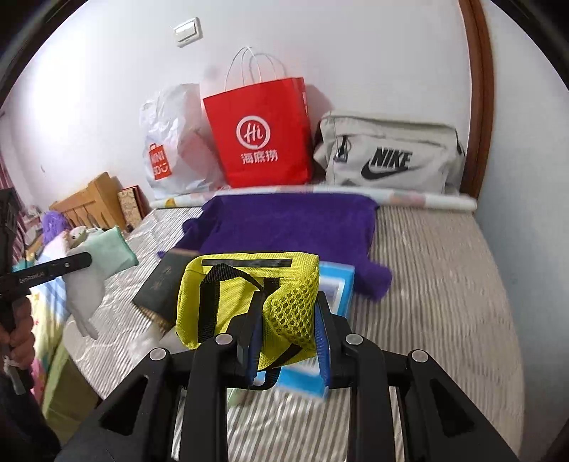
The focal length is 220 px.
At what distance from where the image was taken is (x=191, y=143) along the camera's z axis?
0.489 meters

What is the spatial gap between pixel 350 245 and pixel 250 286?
248 millimetres

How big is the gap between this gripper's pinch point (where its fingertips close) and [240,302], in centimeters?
3.0

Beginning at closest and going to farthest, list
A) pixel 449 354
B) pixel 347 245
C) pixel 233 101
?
pixel 449 354
pixel 347 245
pixel 233 101

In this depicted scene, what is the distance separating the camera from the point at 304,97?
0.458 m

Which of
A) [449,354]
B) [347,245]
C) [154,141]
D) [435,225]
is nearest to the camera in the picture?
[449,354]

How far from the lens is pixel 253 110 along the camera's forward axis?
426mm

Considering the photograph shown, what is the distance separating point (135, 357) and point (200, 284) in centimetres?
27.3

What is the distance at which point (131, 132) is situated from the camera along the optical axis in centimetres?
61.8

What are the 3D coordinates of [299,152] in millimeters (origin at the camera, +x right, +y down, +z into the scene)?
(26, -208, 481)

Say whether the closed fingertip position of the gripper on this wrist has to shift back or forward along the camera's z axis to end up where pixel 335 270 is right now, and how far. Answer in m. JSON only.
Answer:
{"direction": "forward", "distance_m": 0.130}

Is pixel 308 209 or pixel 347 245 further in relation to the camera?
pixel 308 209

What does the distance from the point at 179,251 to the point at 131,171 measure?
0.740m

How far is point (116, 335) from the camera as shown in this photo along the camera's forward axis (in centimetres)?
27.9

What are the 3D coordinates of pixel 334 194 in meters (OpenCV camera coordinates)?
(0.092, -0.096, 0.432)

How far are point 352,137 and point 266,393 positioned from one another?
485mm

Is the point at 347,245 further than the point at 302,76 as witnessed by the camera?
No

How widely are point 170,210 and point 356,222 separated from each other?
1.703ft

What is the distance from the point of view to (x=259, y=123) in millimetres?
446

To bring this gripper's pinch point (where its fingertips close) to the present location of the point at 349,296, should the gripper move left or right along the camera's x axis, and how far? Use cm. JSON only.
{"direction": "right", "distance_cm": 6.7}

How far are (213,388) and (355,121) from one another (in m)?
0.502

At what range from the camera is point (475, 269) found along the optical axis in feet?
0.912

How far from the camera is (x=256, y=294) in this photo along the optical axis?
0.357 ft

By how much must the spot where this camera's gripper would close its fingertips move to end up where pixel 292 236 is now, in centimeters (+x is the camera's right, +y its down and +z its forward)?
(0.5, -4.6, 27.1)

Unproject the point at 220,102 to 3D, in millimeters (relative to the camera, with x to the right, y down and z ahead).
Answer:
(-162, -327, 424)

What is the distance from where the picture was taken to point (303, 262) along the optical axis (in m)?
0.117

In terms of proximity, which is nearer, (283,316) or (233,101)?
(283,316)
